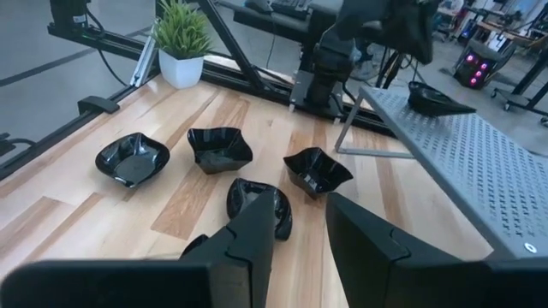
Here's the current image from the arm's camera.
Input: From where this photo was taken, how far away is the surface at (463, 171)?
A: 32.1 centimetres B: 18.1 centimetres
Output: A
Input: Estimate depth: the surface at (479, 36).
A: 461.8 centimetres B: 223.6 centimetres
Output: A
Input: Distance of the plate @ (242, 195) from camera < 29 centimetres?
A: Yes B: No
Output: B
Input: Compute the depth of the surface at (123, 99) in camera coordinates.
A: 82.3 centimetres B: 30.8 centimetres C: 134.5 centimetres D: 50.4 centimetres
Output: D
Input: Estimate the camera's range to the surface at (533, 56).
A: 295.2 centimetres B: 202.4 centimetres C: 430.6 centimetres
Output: C
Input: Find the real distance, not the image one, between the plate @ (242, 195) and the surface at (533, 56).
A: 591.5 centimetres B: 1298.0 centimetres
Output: A
